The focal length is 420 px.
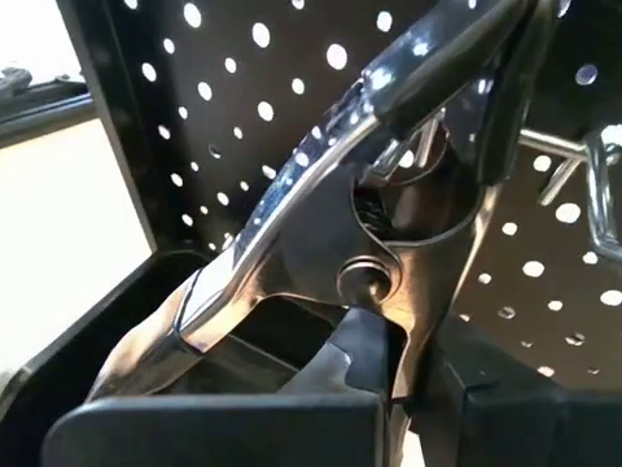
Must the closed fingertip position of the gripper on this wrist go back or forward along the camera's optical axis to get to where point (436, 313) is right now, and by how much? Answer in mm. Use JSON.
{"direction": "back", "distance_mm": 31}

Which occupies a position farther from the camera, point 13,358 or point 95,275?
point 95,275

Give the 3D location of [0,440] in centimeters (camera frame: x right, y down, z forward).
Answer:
(-10.4, 7.0, 15.3)

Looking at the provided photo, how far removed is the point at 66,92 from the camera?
498mm

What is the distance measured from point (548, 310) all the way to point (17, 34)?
697 millimetres

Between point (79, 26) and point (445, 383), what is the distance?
0.160 m

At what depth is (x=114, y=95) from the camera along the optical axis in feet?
0.552

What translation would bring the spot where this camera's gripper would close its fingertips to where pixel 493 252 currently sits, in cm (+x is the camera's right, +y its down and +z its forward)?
(3.9, -1.3, 2.9)

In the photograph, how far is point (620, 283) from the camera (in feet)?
0.394

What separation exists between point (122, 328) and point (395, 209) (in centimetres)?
15.8

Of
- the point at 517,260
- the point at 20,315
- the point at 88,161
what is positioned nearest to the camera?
the point at 517,260

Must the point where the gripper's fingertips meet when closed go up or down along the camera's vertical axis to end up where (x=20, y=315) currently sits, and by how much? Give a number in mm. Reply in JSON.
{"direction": "down", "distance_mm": 36}

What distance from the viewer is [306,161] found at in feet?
0.239

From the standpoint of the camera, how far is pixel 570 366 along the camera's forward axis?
15.2cm

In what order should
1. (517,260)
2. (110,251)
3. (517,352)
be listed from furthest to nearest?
(110,251) → (517,352) → (517,260)

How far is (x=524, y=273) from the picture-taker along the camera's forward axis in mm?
136

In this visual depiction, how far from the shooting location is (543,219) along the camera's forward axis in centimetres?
12.0

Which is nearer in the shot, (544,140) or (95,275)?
(544,140)

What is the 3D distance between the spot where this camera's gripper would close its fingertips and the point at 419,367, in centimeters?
3.0

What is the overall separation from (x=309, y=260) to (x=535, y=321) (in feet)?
0.363

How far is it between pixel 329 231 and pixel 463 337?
0.102 feet

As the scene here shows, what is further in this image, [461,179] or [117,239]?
[117,239]

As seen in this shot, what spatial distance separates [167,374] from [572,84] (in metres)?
0.116

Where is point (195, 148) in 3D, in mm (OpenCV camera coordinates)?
(-46, -34, 177)

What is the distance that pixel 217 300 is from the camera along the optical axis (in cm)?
8.7

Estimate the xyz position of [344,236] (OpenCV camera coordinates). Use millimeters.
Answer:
(6, 1, 74)

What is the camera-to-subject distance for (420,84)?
5.9 cm
